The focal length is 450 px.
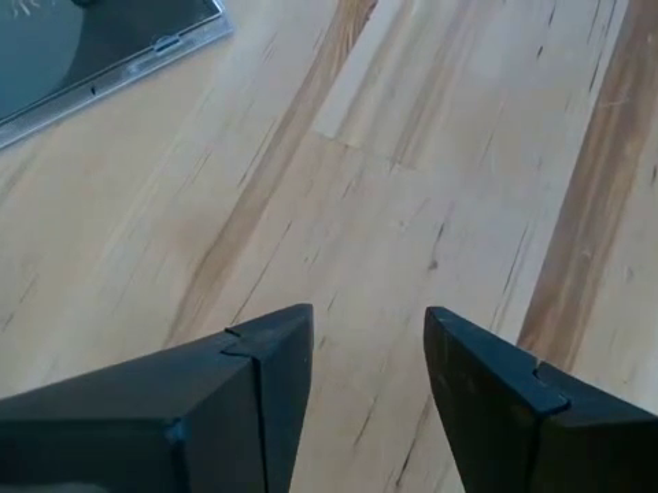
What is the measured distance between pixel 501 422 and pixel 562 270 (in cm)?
7.9

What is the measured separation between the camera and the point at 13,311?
13.9cm

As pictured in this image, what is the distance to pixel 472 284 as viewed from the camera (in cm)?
13.1

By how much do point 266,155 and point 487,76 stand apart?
8.2 cm

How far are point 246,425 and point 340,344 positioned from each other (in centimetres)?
7.5

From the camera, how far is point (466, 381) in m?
0.079

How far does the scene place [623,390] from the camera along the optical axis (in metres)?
0.118

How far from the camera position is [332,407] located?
0.122 meters

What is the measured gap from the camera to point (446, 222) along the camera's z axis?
0.451 feet

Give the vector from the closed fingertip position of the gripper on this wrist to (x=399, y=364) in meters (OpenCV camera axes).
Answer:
(0.009, 0.015, 0.016)

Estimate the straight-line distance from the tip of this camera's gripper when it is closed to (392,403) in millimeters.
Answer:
28

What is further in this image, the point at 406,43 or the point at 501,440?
the point at 406,43

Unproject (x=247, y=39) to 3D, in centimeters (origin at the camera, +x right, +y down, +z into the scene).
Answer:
(-3.1, -7.9, 16.7)

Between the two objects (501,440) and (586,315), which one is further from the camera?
(586,315)

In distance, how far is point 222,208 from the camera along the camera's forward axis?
5.70 inches

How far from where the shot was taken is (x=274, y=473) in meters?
0.068

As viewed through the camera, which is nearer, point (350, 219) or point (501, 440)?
point (501, 440)

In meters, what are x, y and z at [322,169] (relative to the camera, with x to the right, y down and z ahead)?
(-0.002, -0.026, 0.147)

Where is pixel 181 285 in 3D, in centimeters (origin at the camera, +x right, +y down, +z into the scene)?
(-4.6, 1.2, 13.7)

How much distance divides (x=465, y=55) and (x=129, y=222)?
131mm

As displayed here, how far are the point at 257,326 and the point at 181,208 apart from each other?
7.5 centimetres

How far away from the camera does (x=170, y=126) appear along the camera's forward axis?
0.515 feet

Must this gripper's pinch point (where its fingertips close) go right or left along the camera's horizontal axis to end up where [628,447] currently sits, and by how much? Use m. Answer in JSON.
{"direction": "right", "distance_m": 0.019}

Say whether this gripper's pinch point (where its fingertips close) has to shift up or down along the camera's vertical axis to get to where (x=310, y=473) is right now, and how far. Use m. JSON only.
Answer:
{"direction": "down", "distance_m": 0.042}

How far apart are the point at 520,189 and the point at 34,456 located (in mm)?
139
